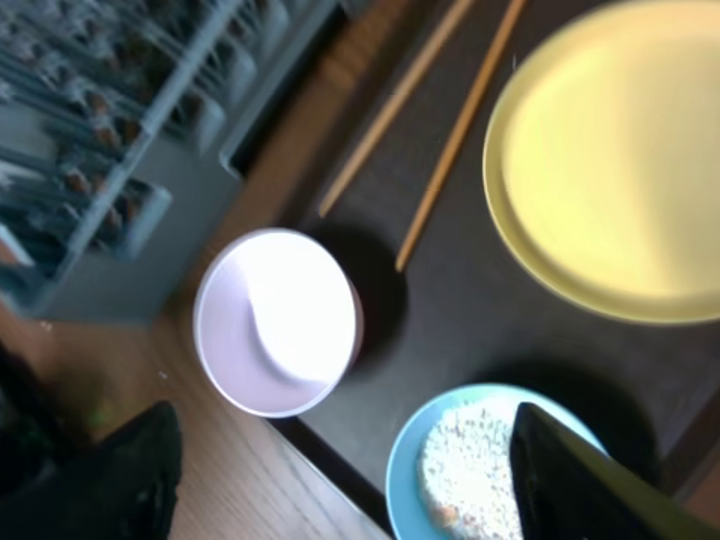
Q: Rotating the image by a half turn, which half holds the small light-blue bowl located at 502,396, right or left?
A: left
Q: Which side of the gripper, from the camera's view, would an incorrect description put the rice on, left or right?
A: left
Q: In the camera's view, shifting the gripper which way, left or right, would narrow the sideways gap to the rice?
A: right
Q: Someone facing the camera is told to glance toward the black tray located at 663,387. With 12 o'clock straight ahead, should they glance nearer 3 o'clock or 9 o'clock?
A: 9 o'clock
